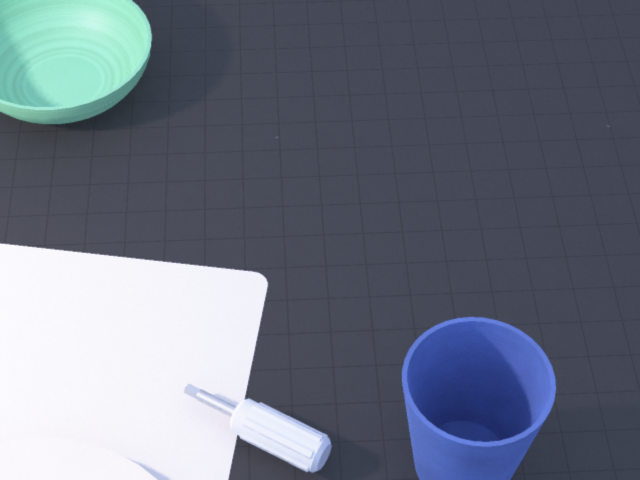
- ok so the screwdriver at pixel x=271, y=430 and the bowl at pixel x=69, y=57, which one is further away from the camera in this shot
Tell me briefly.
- The bowl is more distant.
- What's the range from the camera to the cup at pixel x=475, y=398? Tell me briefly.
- Maybe 830 mm.
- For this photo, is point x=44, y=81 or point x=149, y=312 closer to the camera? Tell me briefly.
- The nearer one is point x=149, y=312.
